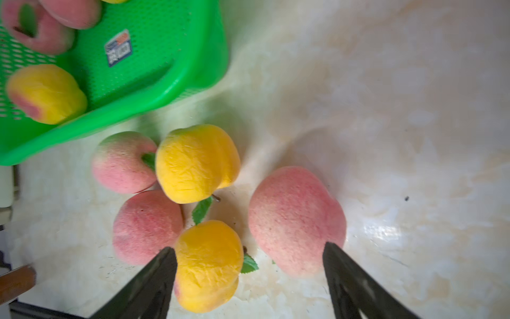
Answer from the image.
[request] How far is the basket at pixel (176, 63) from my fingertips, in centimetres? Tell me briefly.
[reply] My estimate: 12.2 centimeters.
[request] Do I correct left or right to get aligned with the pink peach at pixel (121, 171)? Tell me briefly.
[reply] Left, as far as I can tell.
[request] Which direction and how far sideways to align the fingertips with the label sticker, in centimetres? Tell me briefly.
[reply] Maybe 20.0 centimeters left.
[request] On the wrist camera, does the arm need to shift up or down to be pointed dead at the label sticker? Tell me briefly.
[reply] Up, in the camera frame.
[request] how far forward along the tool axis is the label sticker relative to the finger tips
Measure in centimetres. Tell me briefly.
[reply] It's 24.2 centimeters.
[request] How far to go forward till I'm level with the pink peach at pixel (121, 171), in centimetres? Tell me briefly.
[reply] Close to 10.7 centimeters.
